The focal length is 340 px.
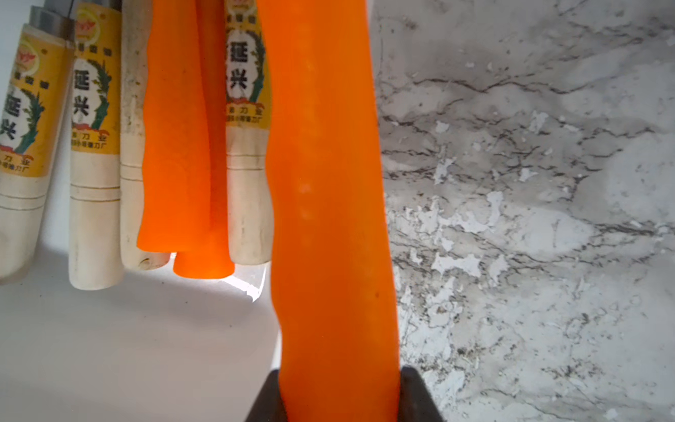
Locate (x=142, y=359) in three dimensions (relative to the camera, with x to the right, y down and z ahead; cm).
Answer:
(-10.4, 7.3, 18.3)

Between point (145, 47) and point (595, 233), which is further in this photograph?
point (595, 233)

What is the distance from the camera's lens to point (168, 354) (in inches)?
7.40

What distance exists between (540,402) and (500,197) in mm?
119

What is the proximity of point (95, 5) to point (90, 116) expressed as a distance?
47 mm

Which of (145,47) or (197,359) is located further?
(197,359)

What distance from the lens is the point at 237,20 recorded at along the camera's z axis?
15.0 centimetres

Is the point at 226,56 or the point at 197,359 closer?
the point at 226,56

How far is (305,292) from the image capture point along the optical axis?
3.15 inches

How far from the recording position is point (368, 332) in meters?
0.081

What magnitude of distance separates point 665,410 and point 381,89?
9.38 inches

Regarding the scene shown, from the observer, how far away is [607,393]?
20.5 cm

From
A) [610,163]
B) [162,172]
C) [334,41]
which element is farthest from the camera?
[610,163]

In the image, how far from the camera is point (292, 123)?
80mm

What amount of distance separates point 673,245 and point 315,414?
0.214m

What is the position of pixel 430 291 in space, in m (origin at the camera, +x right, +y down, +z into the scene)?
(0.052, 0.042, 0.196)

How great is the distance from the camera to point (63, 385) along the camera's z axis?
0.161 metres

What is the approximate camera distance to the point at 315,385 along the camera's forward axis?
80 mm

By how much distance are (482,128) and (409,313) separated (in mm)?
103

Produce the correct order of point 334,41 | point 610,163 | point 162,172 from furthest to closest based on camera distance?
1. point 610,163
2. point 162,172
3. point 334,41

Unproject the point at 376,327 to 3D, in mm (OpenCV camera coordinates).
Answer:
(9, 25, 82)

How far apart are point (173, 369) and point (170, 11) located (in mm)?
163

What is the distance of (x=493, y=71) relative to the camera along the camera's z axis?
0.170 meters
